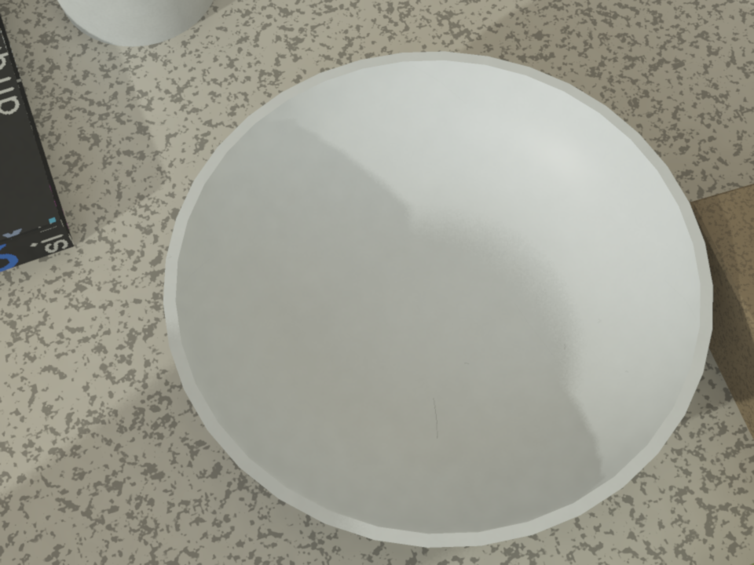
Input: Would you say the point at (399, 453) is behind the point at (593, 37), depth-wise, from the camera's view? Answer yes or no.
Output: No.
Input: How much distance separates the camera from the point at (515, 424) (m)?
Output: 0.280 m.
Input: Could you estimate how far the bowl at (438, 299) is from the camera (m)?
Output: 0.295 m.
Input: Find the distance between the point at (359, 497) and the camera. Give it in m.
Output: 0.259 m.
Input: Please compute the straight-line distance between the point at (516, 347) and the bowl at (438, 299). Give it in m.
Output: 0.025 m.
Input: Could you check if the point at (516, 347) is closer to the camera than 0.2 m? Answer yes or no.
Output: No.
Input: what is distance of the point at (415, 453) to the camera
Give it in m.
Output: 0.276 m.
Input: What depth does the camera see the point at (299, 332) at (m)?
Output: 0.291 m.
